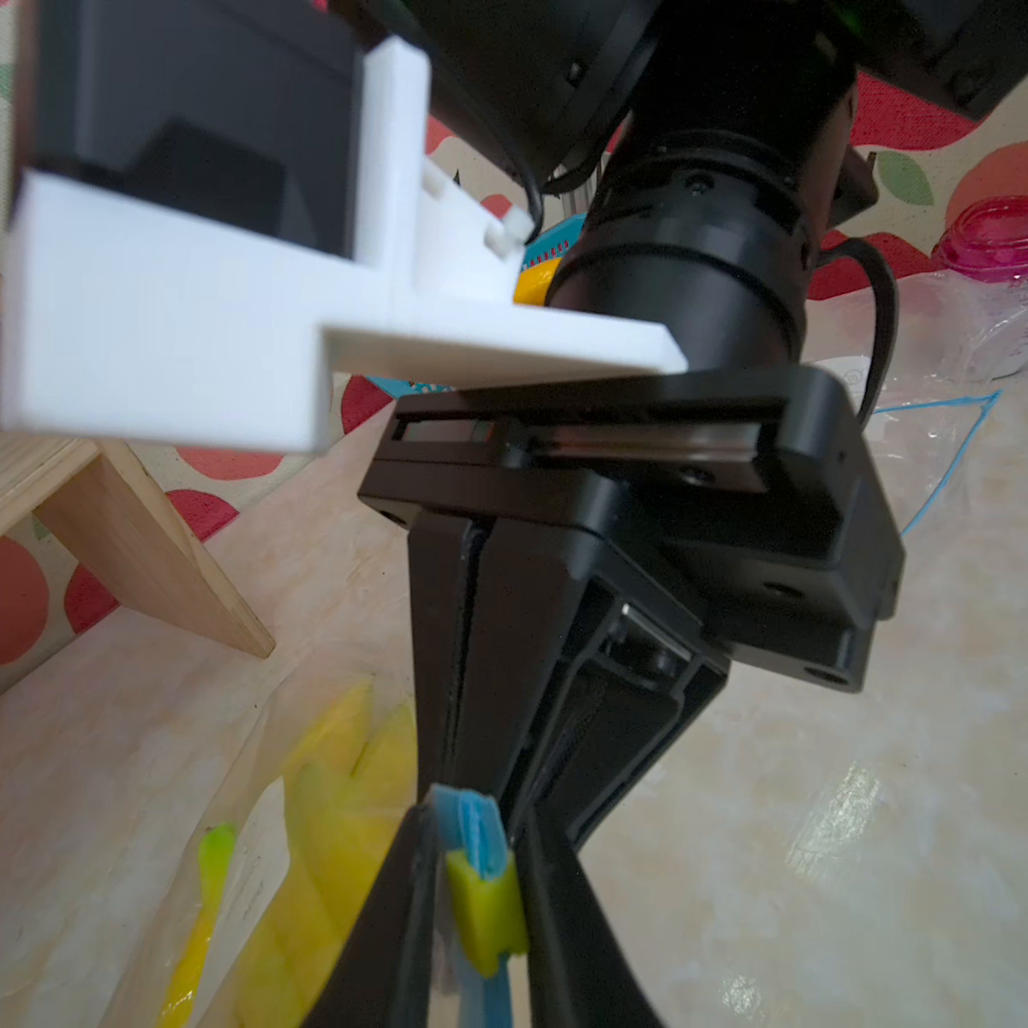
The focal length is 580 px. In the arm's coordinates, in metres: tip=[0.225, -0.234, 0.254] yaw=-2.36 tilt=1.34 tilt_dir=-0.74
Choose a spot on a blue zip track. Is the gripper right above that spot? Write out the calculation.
Blue zip track: at (477, 815)
Where the gripper would land: below the picture
Error right in the picture ≈ 0.004 m
Error up in the picture ≈ -0.006 m (measured in the arm's xy plane; from this camera angle, the point appears above the landing spot)
Picture right, in the arm's axes = (cos(yaw), sin(yaw)) = (cos(-2.36), sin(-2.36)) = (-0.710, -0.704)
Picture up, in the arm's axes = (-sin(yaw), cos(yaw)) = (0.704, -0.710)
Move = error right × picture right + error up × picture up = 0.004 × (-0.710, -0.704) + (-0.006) × (0.704, -0.710) = (-0.007, 0.001) m
New position = tip + move = (0.225, -0.234) + (-0.007, 0.001) = (0.218, -0.233) m
Length of the move = √((-0.007)² + 0.001²) = 0.007 m
Lined up (within 0.02 m)? 0.007 < 0.02, so yes
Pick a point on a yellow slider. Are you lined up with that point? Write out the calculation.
Yellow slider: at (485, 922)
Where the gripper would land: below the picture
Error right in the picture ≈ 0.004 m
Error up in the picture ≈ -0.017 m (measured in the arm's xy plane; from this camera angle, the point appears above the landing spot)
Picture right, in the arm's axes = (cos(yaw), sin(yaw)) = (cos(-2.36), sin(-2.36)) = (-0.710, -0.704)
Picture up, in the arm's axes = (-sin(yaw), cos(yaw)) = (0.704, -0.710)
Move = error right × picture right + error up × picture up = 0.004 × (-0.710, -0.704) + (-0.017) × (0.704, -0.710) = (-0.015, 0.009) m
New position = tip + move = (0.225, -0.234) + (-0.015, 0.009) = (0.210, -0.225) m
Length of the move = √((-0.015)² + 0.009²) = 0.017 m
Lined up (within 0.02 m)? 0.017 < 0.02, so yes
